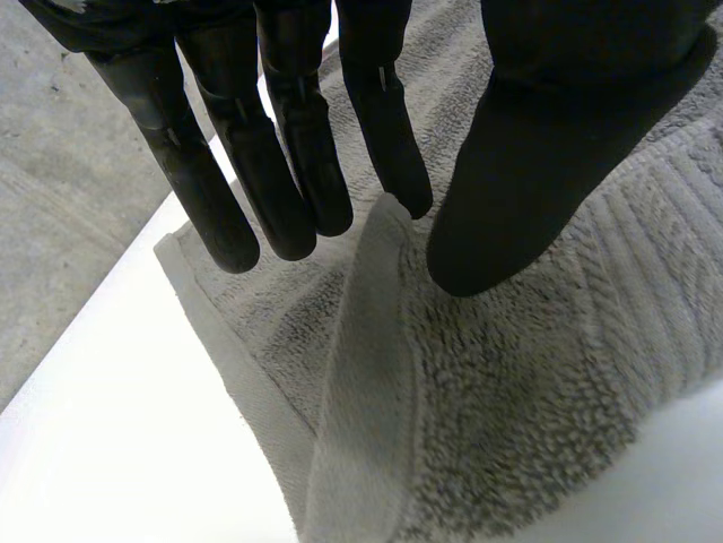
Operator: From this vantage point, how far off is pixel 37,250?
Robot: 44.6 cm
Operator: Estimate the camera's range to pixel 89,113.
Robot: 48.3 cm
Operator: In three-dimensional space, how far apart are pixel 37,250 and pixel 67,363?
Robot: 12.8 cm
